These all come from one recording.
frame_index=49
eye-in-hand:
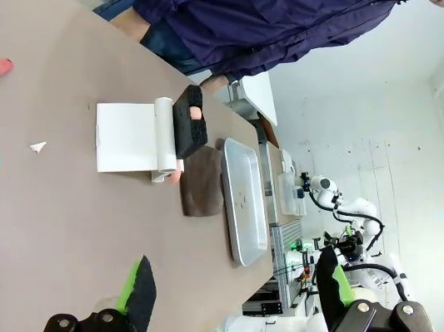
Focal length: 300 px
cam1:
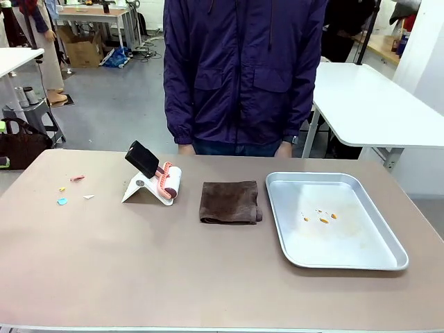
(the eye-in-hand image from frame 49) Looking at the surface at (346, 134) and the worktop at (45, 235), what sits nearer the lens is the worktop at (45, 235).
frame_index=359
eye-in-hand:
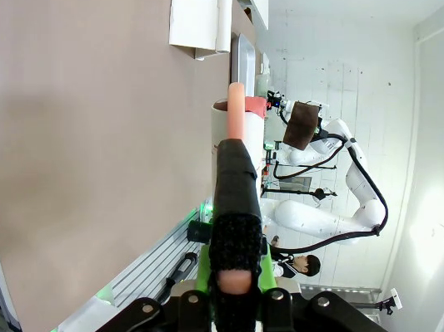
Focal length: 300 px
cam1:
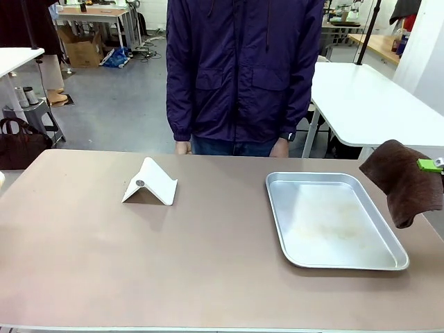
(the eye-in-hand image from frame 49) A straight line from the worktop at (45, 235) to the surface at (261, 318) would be 87 cm long.
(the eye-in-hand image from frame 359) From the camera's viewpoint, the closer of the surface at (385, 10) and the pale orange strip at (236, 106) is the pale orange strip at (236, 106).
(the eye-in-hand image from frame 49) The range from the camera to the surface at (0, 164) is 25 cm.
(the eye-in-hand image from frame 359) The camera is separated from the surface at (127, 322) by 9 cm.
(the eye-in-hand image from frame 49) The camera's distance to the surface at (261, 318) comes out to 95 cm.
